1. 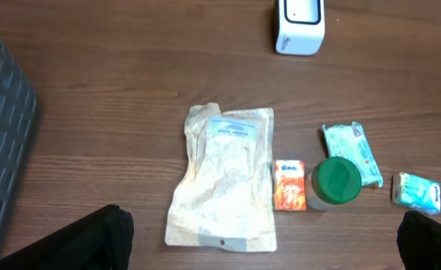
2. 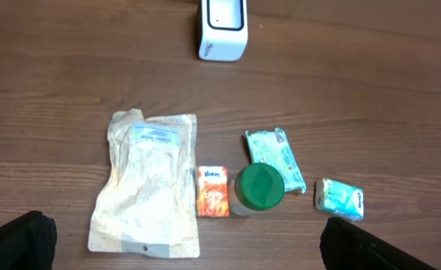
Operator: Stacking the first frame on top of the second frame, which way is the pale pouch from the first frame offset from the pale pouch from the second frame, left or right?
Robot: Right
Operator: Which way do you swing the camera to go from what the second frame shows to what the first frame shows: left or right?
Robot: Left
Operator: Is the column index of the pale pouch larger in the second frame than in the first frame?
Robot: No
